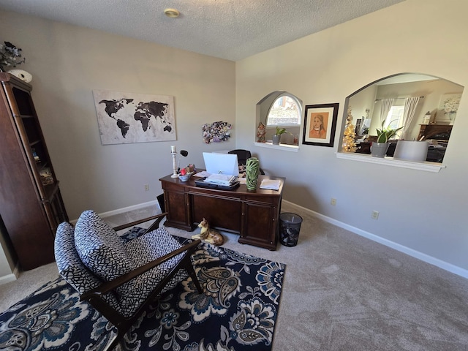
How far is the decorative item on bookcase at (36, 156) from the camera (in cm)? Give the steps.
Edges: (32, 148), (39, 163)
Actual span ≈ 19.4 cm
Span in the image = √((39 − 32)² + (163 − 148)²) = 17 px
Focal length ≈ 190 px
Distance = focal length × actual span ÷ span in the image = 190 × 19.4 ÷ 17 = 216.8 cm
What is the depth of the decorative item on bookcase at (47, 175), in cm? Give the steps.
Edges: (44, 167), (49, 184)
Actual span ≈ 21.7 cm
Span in the image = √((49 − 44)² + (184 − 167)²) = 18 px
Distance = focal length × actual span ÷ span in the image = 190 × 21.7 ÷ 18 = 229.1 cm
